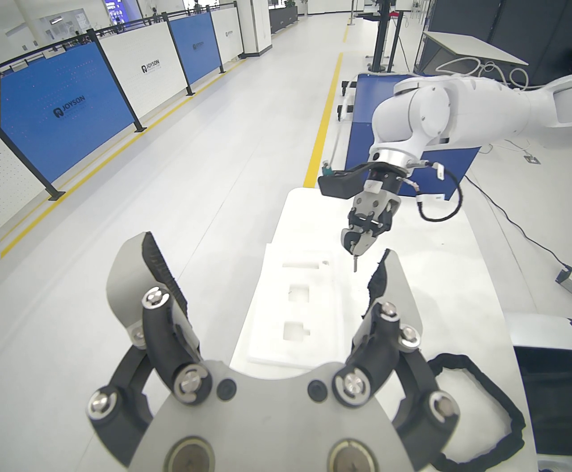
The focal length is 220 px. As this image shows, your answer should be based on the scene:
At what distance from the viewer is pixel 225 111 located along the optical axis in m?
3.032

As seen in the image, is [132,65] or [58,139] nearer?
[58,139]

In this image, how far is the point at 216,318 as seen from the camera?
1.134 metres

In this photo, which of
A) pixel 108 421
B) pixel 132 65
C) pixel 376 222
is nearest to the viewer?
pixel 108 421

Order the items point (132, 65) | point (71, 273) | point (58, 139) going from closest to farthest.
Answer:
point (71, 273) → point (58, 139) → point (132, 65)

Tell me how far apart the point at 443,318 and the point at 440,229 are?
29.8cm

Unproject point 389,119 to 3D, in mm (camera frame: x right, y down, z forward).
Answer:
(190, -199, 341)

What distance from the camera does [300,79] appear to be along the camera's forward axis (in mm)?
3631

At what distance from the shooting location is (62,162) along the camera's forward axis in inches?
82.87

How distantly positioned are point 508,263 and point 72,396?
2467 millimetres

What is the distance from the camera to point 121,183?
6.915ft

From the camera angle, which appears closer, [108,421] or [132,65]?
[108,421]

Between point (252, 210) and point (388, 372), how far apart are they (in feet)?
5.279

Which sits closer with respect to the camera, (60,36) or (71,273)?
(71,273)

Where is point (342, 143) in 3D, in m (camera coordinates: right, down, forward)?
(0.712, -0.995, 2.173)

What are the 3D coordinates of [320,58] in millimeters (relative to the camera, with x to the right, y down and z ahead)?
(1002, -3880, 4389)

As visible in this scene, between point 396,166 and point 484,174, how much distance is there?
2.128 metres

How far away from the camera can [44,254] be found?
5.163 feet

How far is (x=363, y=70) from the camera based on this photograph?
363.7cm

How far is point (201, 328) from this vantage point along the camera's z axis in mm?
1103

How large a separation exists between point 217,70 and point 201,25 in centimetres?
95.8

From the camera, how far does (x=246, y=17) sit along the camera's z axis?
15.085ft

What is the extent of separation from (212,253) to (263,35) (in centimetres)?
642.7
